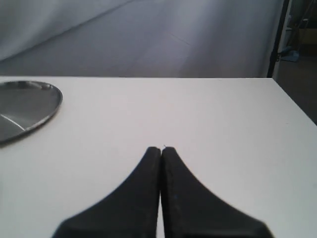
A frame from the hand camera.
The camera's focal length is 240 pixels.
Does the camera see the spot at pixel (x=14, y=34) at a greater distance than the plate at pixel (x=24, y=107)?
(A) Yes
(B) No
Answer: A
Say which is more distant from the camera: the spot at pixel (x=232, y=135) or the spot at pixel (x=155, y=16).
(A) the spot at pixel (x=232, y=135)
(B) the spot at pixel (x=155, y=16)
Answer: B
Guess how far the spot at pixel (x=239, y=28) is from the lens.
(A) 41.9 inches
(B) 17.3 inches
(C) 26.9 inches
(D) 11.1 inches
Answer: A
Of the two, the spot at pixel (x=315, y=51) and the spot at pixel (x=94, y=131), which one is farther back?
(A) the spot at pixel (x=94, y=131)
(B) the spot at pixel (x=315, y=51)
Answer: B
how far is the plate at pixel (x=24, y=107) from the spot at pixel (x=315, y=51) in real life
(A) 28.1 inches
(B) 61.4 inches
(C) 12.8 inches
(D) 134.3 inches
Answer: D
